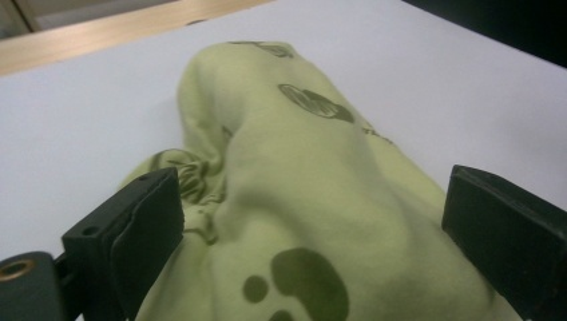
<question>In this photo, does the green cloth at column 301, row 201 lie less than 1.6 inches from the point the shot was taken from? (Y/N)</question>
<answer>N.</answer>
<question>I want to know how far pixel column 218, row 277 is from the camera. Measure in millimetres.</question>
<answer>Approx. 76 millimetres.</answer>
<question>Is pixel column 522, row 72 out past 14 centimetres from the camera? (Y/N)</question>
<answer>Y.</answer>
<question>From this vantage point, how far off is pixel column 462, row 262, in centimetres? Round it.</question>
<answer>Approx. 8 centimetres.</answer>
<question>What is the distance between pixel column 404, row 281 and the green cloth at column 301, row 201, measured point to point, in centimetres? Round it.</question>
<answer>Approx. 3 centimetres.</answer>
